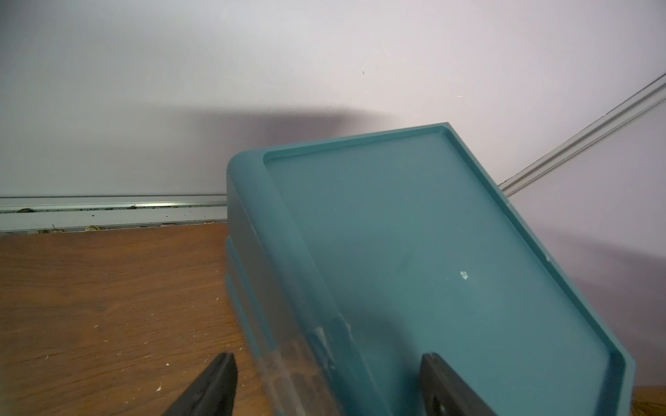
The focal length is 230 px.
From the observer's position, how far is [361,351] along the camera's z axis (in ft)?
0.308

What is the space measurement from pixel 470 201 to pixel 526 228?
46 millimetres

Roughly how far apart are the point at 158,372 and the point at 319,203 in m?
0.252

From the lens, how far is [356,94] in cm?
25.5

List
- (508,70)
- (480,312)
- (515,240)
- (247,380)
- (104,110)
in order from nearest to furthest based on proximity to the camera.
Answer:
(480,312)
(515,240)
(104,110)
(247,380)
(508,70)

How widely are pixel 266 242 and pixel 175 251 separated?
0.255 metres

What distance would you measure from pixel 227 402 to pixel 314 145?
11.5 centimetres

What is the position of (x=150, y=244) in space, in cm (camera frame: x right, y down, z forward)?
(-22.1, 2.8, 28.1)

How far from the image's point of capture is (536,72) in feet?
0.982

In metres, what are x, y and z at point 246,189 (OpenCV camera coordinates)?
(-0.040, -0.013, 0.106)

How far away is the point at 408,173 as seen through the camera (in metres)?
0.157

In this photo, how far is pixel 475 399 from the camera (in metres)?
0.069

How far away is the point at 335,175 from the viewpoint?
0.132 metres

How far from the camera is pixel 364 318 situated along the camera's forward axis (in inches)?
3.97

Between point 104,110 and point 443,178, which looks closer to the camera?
point 443,178

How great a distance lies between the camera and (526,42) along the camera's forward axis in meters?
0.257

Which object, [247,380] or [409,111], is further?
[409,111]

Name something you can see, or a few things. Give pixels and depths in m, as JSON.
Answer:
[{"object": "dark teal cabinet", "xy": [415, 252], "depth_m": 0.129}]
